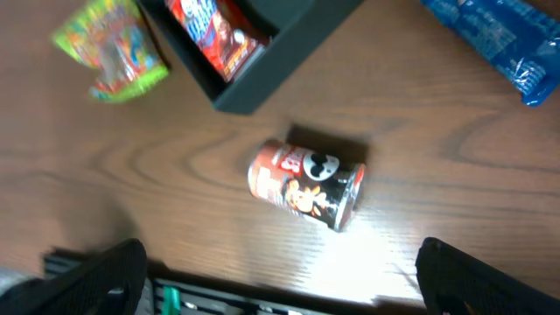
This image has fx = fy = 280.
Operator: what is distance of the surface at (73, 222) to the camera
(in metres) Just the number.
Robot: 0.531
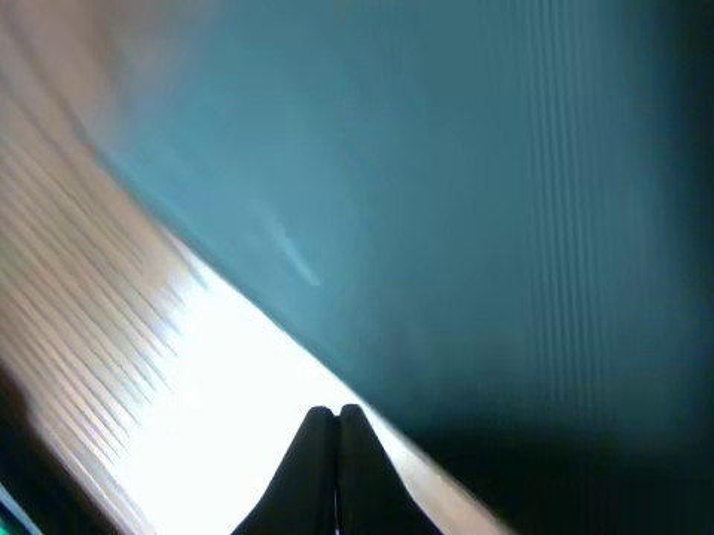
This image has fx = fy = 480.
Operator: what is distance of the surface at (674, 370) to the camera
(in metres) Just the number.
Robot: 0.137
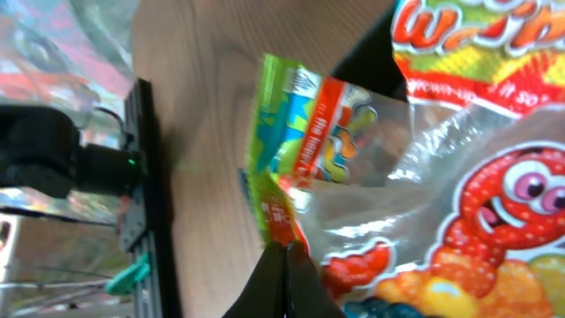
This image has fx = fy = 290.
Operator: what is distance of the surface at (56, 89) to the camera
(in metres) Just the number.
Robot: 0.866
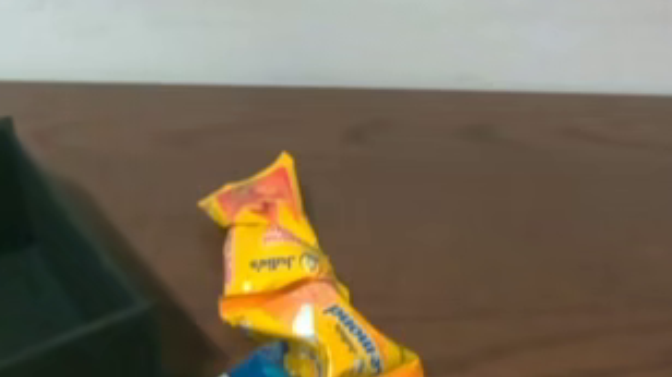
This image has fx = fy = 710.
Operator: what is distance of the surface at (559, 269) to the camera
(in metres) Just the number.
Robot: 0.407
